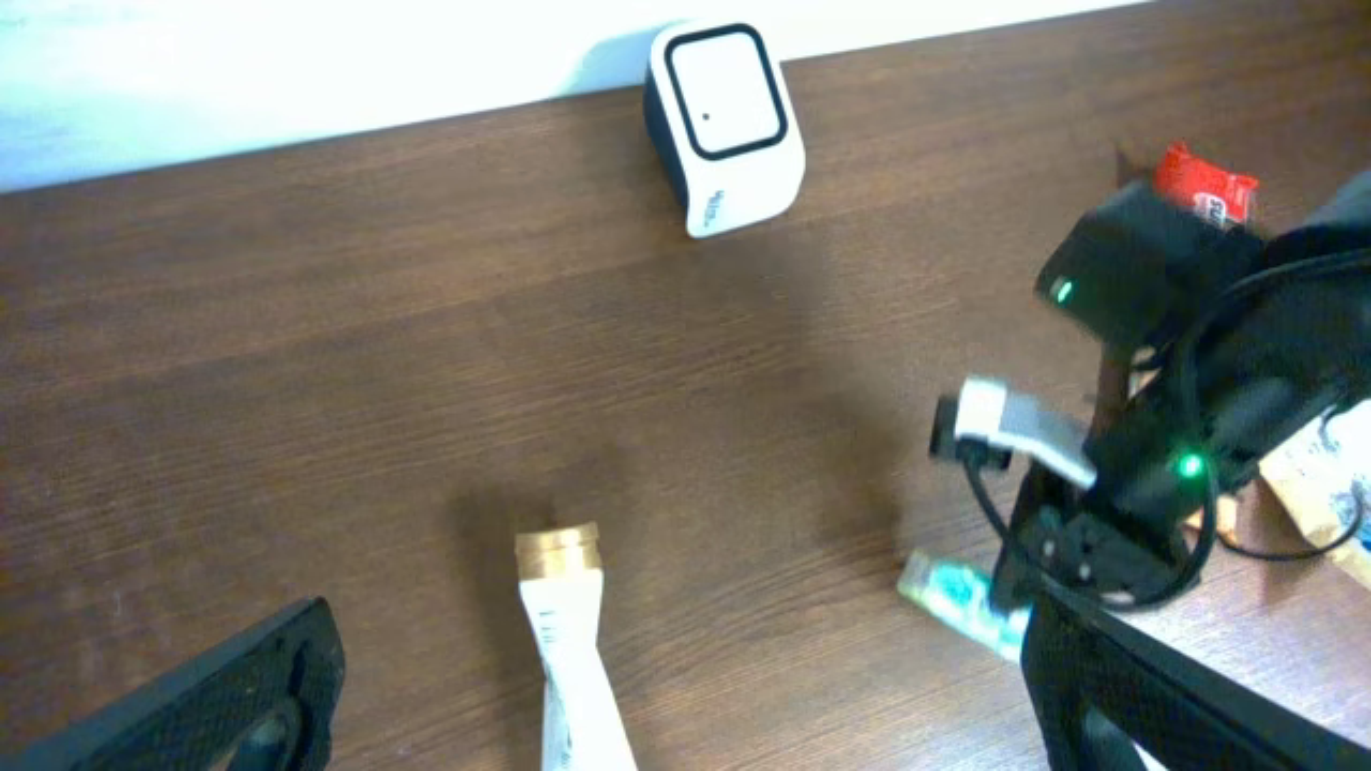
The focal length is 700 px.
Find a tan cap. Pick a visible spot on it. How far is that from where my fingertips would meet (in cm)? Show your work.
Where the fingertips would meet: at (682, 633), depth ≈ 9.5 cm
Tan cap: at (560, 553), depth ≈ 38.8 cm
Ahead = object depth - fingertip depth = 38.8 - 9.5 = 29.3 cm
Right of the fingertips ≈ -7.1 cm
Down from the fingertips ≈ 5.9 cm
Total distance = √(ahead² + right² + down²) = √(29.3² + (-7.1)² + 5.9²) = 30.7 cm
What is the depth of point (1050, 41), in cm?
63.6
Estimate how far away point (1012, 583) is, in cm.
39.6
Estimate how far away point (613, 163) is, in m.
0.527
